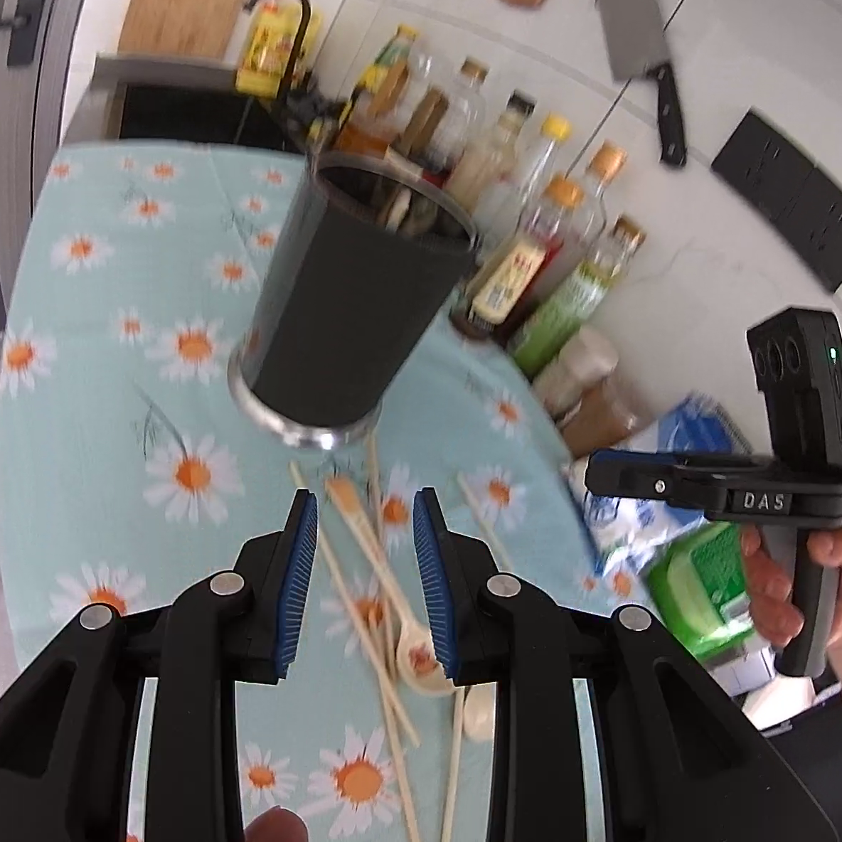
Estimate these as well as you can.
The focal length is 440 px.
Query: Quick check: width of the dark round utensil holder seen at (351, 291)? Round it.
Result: Best guess: 4in.
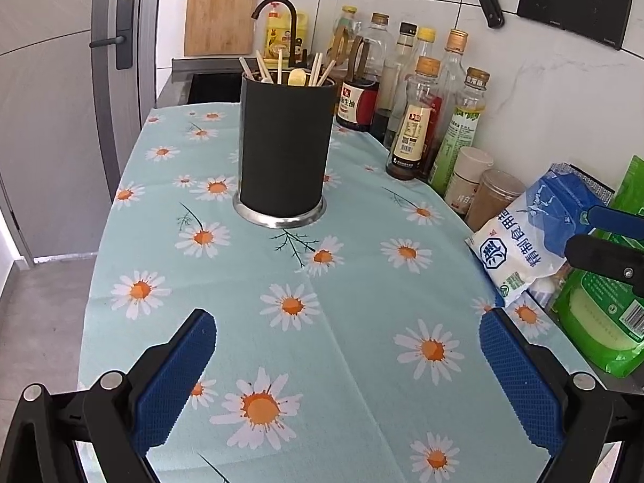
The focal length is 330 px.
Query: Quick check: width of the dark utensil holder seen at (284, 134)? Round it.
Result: Best guess: 4in.
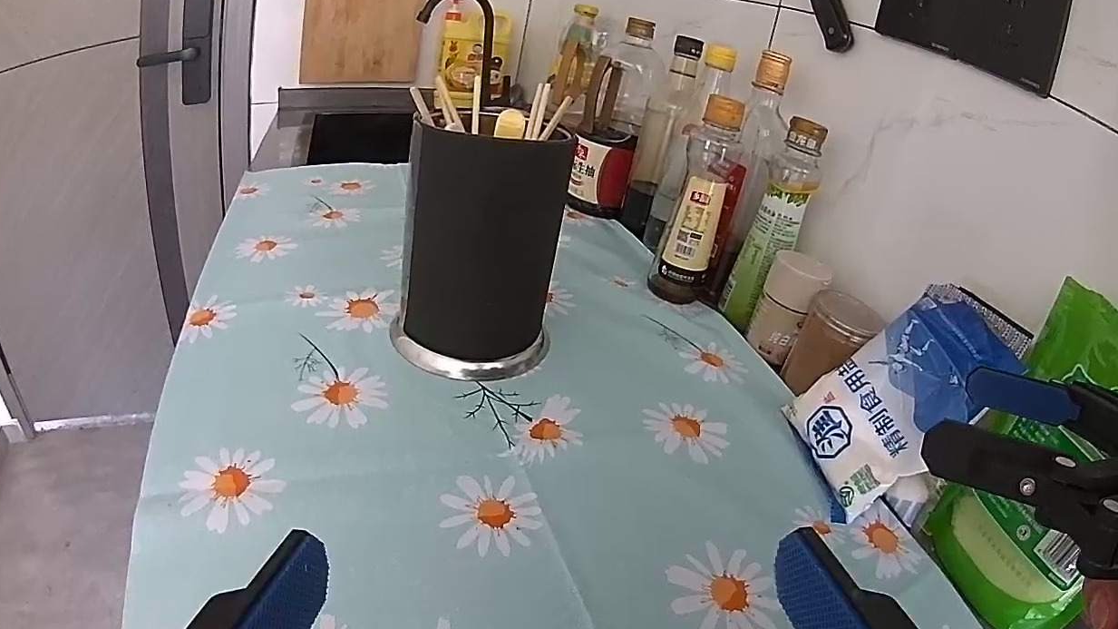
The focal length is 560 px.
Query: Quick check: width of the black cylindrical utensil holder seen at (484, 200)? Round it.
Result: Best guess: 4in.
